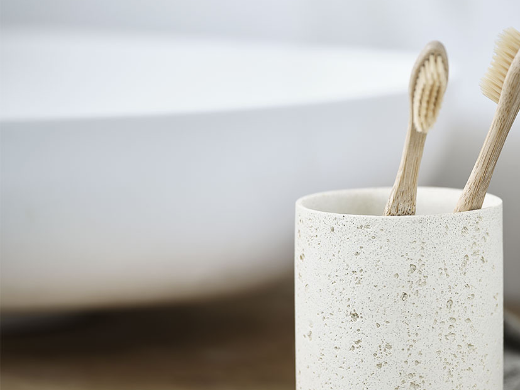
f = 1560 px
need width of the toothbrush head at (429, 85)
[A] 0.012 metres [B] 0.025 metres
[A] 0.012 metres
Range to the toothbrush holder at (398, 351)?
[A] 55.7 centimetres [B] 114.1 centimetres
[A] 55.7 centimetres
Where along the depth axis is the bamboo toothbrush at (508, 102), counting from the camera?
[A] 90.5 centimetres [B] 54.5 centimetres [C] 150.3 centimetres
[B] 54.5 centimetres
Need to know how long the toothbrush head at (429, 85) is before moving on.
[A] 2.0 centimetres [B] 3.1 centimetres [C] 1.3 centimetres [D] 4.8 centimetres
[B] 3.1 centimetres
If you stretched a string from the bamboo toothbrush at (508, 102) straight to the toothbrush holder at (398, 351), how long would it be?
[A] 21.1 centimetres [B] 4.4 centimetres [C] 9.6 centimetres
[C] 9.6 centimetres
